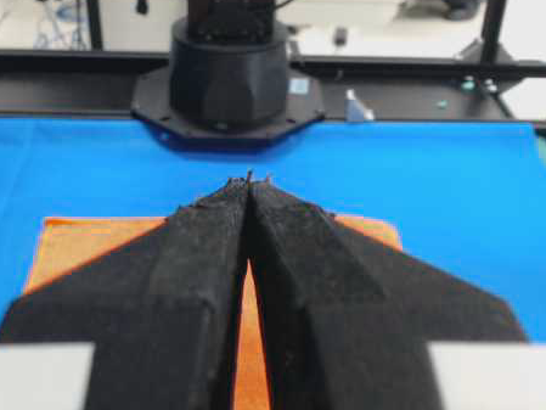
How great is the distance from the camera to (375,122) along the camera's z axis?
0.855 meters

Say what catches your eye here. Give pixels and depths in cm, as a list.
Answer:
- towel [76,246]: 63.1 cm

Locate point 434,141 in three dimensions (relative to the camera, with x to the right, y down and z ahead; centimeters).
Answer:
(16.9, -6.7, 82.6)

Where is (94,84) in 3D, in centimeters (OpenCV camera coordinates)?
(-21.3, -14.4, 90.9)

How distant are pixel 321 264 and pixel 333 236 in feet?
0.038

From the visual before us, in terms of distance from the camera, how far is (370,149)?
80.5 centimetres

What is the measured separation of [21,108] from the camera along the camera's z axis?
0.844m

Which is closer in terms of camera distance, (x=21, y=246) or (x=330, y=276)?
(x=330, y=276)

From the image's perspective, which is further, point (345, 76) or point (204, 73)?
point (345, 76)

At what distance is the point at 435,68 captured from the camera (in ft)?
3.194

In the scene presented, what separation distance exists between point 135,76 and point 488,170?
426 mm

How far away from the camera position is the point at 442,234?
68.5cm

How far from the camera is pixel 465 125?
33.83 inches

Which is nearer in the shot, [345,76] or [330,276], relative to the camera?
[330,276]

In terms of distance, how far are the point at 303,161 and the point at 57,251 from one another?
27.0 centimetres

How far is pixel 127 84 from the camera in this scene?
0.914 m

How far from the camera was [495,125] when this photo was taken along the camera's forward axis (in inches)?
34.07

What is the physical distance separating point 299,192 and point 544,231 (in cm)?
21.7
